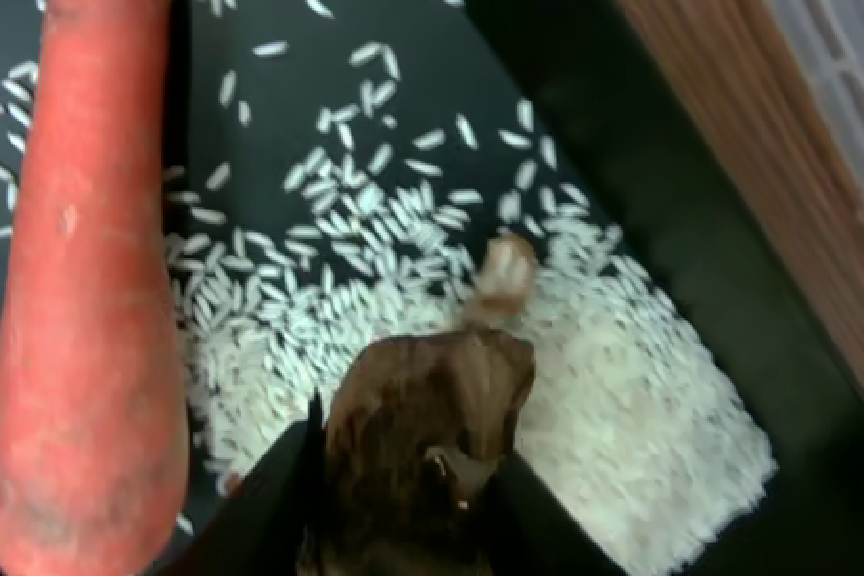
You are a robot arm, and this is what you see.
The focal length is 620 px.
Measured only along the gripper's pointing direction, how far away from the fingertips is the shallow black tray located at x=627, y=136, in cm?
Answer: approx. 4.1 cm
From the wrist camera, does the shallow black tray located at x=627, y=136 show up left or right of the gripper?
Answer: right
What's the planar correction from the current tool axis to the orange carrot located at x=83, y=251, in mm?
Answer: 55 mm left; 21 mm up
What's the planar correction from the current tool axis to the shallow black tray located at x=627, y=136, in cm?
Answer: 4.3 cm right; 3.8 cm up
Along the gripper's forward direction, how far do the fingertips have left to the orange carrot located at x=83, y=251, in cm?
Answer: approx. 2.6 cm
